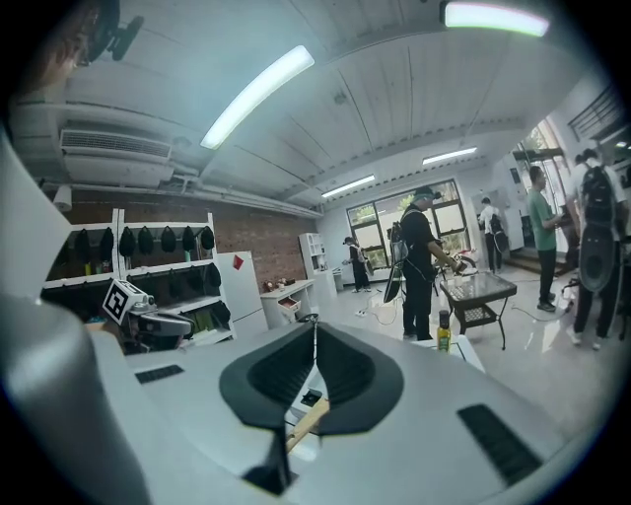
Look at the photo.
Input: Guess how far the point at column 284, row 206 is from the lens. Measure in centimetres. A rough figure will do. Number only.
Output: 326
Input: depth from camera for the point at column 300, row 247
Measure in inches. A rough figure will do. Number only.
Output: 158
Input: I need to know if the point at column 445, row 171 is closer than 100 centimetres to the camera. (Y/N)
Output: N
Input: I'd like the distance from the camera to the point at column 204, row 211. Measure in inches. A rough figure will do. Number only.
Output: 79
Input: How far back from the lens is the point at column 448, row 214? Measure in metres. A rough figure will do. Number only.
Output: 3.21
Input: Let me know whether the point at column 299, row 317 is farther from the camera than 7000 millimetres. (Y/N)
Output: N
